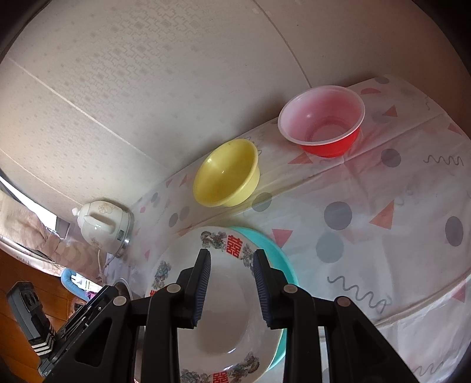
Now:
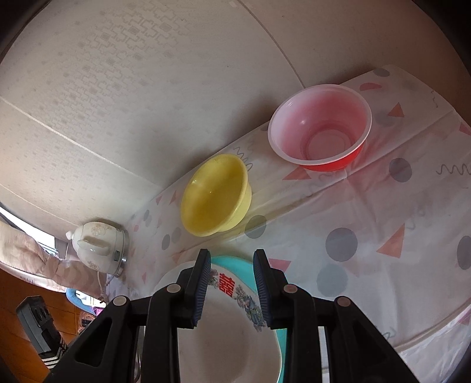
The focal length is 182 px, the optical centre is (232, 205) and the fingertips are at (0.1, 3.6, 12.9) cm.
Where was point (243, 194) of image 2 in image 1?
[252, 173]
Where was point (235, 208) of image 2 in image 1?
[244, 183]
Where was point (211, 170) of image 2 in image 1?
[225, 152]
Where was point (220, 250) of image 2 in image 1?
[229, 222]
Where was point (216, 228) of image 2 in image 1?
[227, 200]
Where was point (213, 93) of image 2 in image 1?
[231, 87]
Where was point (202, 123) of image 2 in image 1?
[218, 113]
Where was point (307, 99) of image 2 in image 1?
[313, 96]
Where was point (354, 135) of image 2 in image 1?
[350, 125]
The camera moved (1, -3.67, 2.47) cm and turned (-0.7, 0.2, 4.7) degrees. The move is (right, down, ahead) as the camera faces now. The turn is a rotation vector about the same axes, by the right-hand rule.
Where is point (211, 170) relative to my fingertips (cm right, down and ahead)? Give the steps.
In image 1: (225, 152)
Lens distortion: small
With the camera's turn undone = (225, 152) rotated by (0.7, -0.2, -4.7) degrees = (220, 150)
Disparity in y = 150 - 170 = -20 px
Pixels from centre = 150 - 205 = -55 px
Depth = (focal length · move down - pixels from centre · move ahead) / disparity = (182 · (-3.67) - (-55) · 2.47) / (-20) = (-667.94 - (-135.85)) / (-20) = -532.09 / (-20) = 26.6 cm
Right of the camera ≈ -3.1 cm
Down from the camera ≈ -5.3 cm
From the fingertips = (right, down, depth) - fingertips = (-3.1, -5.3, 26.6) - (0.1, 3.6, 12.9) = (-3.2, -8.9, 13.7) cm
Between the fingers? no
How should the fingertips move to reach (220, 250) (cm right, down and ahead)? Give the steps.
In image 1: (229, 222)
Lens distortion: small
With the camera's turn undone = (229, 222) rotated by (0.7, -0.2, -4.7) degrees = (230, 220)
Disparity in y = 220 - 250 = -30 px
Pixels from centre = 220 - 205 = 15 px
Depth = (focal length · move down - pixels from centre · move ahead) / disparity = (182 · (-3.67) - 15 · 2.47) / (-30) = (-667.94 - 37.05) / (-30) = -704.99 / (-30) = 23.5 cm
Right of the camera = (x - centre x) · depth / focal length = (220 - 232) · 23.5 / 182 = -1.5 cm
Down from the camera = (y - centre y) · depth / focal length = (250 - 205) · 23.5 / 182 = 5.8 cm
From the fingertips = (right, down, depth) - fingertips = (-1.5, 5.8, 23.5) - (0.1, 3.6, 12.9) = (-1.6, 2.2, 10.6) cm
Between the fingers? no
